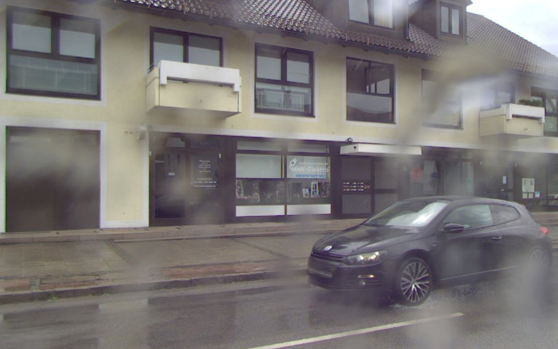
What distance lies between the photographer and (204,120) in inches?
580

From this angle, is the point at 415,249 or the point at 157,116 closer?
the point at 415,249

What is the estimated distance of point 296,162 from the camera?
16.4m

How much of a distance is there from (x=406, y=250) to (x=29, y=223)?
10294 mm

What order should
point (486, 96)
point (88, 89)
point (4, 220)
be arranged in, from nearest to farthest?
point (4, 220) → point (88, 89) → point (486, 96)

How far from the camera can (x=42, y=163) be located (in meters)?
12.9

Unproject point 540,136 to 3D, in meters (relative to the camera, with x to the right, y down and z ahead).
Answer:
(12.11, -1.70, 21.69)

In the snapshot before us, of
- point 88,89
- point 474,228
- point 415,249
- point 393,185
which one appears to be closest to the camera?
point 415,249

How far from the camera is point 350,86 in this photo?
20.9 meters

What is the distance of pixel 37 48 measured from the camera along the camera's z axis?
13.0m

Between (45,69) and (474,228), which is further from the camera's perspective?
(45,69)

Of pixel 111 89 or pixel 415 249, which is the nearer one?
pixel 415 249

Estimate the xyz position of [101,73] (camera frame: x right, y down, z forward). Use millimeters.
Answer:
(-4842, -2641, 13503)

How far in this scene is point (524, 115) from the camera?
19295 millimetres

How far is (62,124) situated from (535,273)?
11.6m

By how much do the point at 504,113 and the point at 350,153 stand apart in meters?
6.86

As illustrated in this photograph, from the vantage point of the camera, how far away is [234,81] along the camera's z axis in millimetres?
13656

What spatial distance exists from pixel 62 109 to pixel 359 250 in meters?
9.59

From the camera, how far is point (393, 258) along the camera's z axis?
21.8 feet

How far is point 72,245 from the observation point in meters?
11.2

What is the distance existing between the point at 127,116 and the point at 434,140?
37.9 ft

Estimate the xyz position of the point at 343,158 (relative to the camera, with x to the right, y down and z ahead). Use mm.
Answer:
(2279, -555, 16742)

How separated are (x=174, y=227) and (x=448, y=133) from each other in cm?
1176
